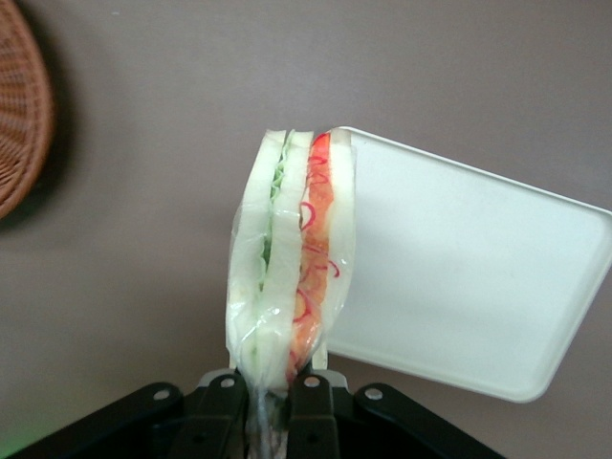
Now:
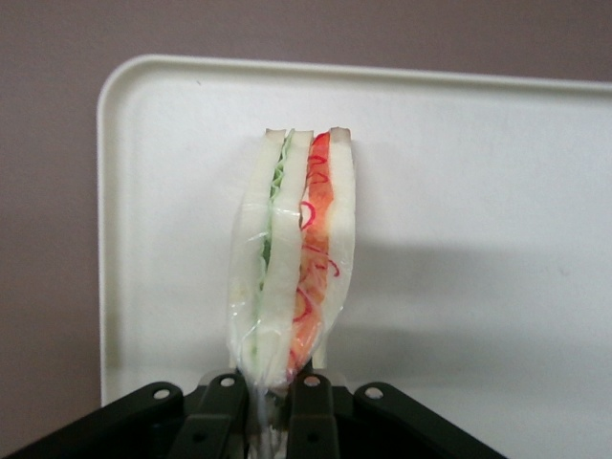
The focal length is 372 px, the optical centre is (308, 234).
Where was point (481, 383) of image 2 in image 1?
[461, 324]
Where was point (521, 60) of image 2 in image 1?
[525, 171]
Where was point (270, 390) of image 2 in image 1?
moved
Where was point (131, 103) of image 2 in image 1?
hidden
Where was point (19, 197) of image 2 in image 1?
hidden
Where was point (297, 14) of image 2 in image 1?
[424, 121]
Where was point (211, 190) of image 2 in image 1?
[356, 198]
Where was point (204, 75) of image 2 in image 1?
[369, 139]
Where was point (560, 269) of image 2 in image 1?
[515, 275]
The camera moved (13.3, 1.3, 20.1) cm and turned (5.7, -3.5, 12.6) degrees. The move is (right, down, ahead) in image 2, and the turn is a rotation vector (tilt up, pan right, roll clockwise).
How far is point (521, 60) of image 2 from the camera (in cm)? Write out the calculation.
In image 1: (525, 171)
Lens distortion: small
Corrected for the turn = (525, 171) rotated by (-5.7, 3.5, -12.6) degrees = (536, 158)
Parallax in y = 158 - 60 = 98 px
Pixels from centre = 158 - 234 = -76 px
Depth = (focal length * move down - pixels from centre * move ahead) / parallax = (372 * 1.3 - (-76) * 20.1) / 98 = (483.6 - (-1527.6)) / 98 = 2011.2 / 98 = 20.5 cm
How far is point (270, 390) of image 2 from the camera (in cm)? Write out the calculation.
In image 1: it moved, so can't triangulate
Estimated depth ~ 11.8 cm
